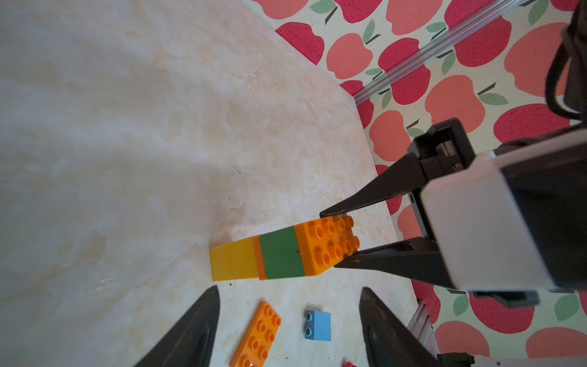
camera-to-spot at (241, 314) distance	22.6 centimetres
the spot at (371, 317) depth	8.1 centimetres
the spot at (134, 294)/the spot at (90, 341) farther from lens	the spot at (134, 294)
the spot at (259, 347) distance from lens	21.9 centimetres
